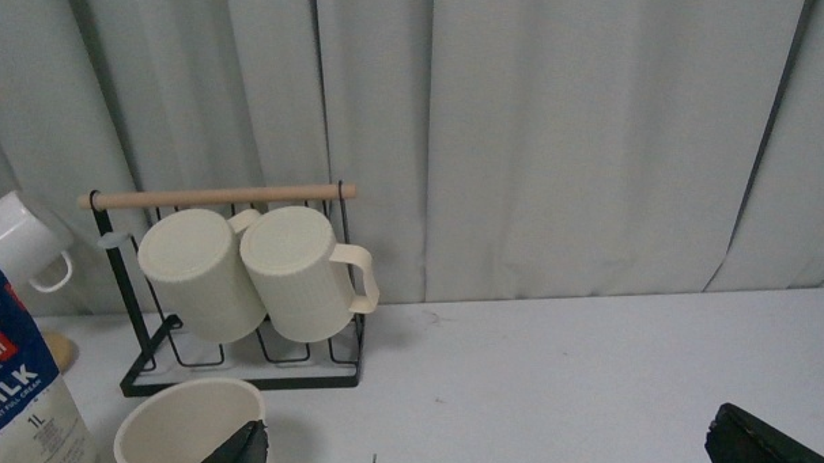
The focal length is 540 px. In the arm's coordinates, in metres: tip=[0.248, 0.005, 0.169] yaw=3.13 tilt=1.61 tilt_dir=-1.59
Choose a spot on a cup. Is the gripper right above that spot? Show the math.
Cup: pixel (192, 433)
Spot straight below the gripper: below the image
Offset right in the image ≈ -0.181 m
Offset up in the image ≈ 0.225 m
Image right, in the arm's axes = (cos(yaw), sin(yaw)) = (cos(3.13), sin(3.13)) = (-1.000, 0.012)
Image up, in the arm's axes = (-sin(yaw), cos(yaw)) = (-0.012, -1.000)
Move = offset right * image right + offset up * image up = -0.181 * (-1.000, 0.012) + 0.225 * (-0.012, -1.000) = (0.178, -0.227) m
New position = tip + move = (0.248, 0.005) + (0.178, -0.227) = (0.426, -0.222) m
Length of the move = sqrt(0.178^2 + (-0.227)^2) = 0.288 m
Lined up (within 0.02 m)? 0.288 >= 0.02, so no
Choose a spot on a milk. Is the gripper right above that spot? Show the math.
Milk: pixel (27, 420)
Spot straight below the gripper: below the image
Offset right in the image ≈ -0.241 m
Offset up in the image ≈ 0.166 m
Image right, in the arm's axes = (cos(yaw), sin(yaw)) = (cos(3.13), sin(3.13)) = (-1.000, 0.012)
Image up, in the arm's axes = (-sin(yaw), cos(yaw)) = (-0.012, -1.000)
Move = offset right * image right + offset up * image up = -0.241 * (-1.000, 0.012) + 0.166 * (-0.012, -1.000) = (0.239, -0.169) m
New position = tip + move = (0.248, 0.005) + (0.239, -0.169) = (0.487, -0.164) m
Length of the move = sqrt(0.239^2 + (-0.169)^2) = 0.293 m
Lined up (within 0.02 m)? 0.293 >= 0.02, so no
